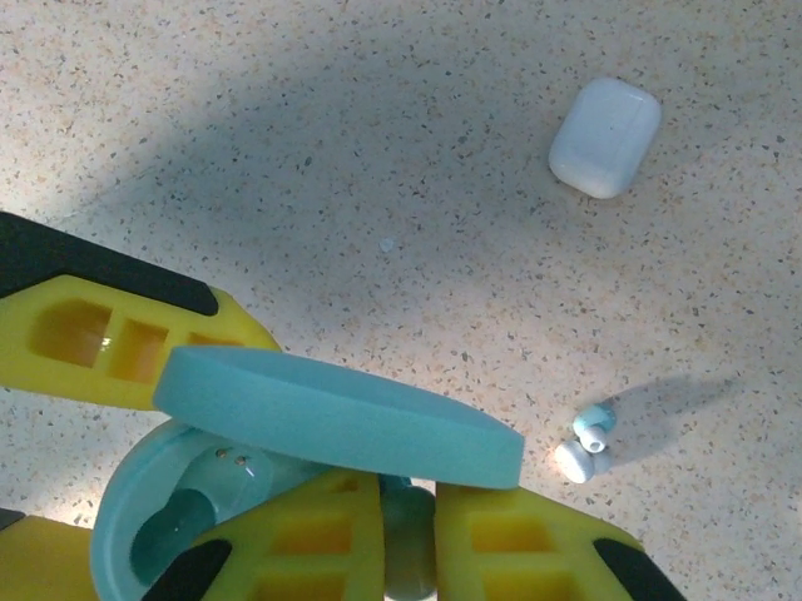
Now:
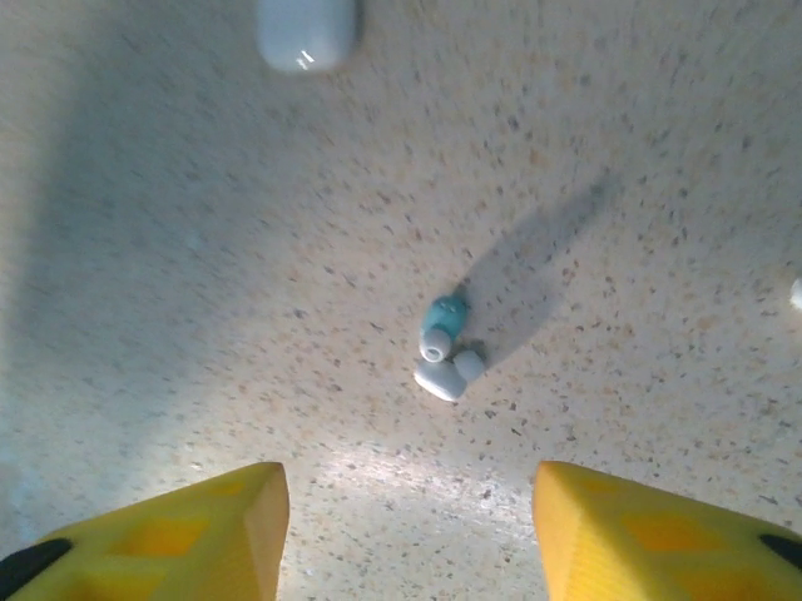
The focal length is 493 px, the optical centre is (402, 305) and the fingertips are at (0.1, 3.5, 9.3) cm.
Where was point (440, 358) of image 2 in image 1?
[598, 450]
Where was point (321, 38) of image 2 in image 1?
[614, 176]
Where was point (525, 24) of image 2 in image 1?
[730, 255]
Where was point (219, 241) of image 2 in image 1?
[417, 259]
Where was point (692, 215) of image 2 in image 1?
[774, 428]
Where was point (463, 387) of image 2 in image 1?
[591, 476]
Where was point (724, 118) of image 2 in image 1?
out of view
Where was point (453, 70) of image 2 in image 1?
[672, 252]
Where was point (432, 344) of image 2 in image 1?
[597, 439]
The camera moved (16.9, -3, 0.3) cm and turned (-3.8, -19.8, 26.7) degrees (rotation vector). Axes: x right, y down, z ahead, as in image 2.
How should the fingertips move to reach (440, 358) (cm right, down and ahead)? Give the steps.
In image 1: (598, 450)
Lens distortion: small
Without the rotation = (598, 450) rotated by (3.8, 19.8, -26.7) degrees = (881, 275)
Shift in x = 881 − 440 = 441 px
Pixels from centre = 881 − 402 = 479 px
Depth = (focal length × move right − pixels from centre × move ahead) / shift = (493 × 16.9 − 479 × 0.3) / 441 = (8331.7 − 143.7) / 441 = 8188 / 441 = 18.6 cm
Right of the camera = (x − centre x) × depth / focal length = (440 − 402) × 18.6 / 493 = 1.4 cm
Down from the camera = (y − centre y) × depth / focal length = (358 − 305) × 18.6 / 493 = 2.0 cm
From the fingertips = (right, down, depth) − fingertips = (1.4, 2.0, 18.6) − (0.1, 3.5, 9.3) = (1.3, -1.5, 9.3) cm
Between the fingers? no
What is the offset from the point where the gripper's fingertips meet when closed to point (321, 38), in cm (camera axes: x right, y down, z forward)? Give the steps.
In image 1: (614, 176)
Lens distortion: small
Without the rotation = (614, 176) rotated by (3.8, 19.8, -26.7) degrees = (744, -41)
Shift in x = 744 − 321 = 423 px
Pixels from centre = 744 − 402 = 342 px
Depth = (focal length × move right − pixels from centre × move ahead) / shift = (493 × 16.9 − 342 × 0.3) / 423 = (8331.7 − 102.6) / 423 = 8229.1 / 423 = 19.5 cm
Right of the camera ≈ -3.3 cm
Down from the camera ≈ -10.7 cm
From the fingertips = (right, down, depth) − fingertips = (-3.3, -10.7, 19.5) − (0.1, 3.5, 9.3) = (-3.4, -14.2, 10.2) cm
Between the fingers? no
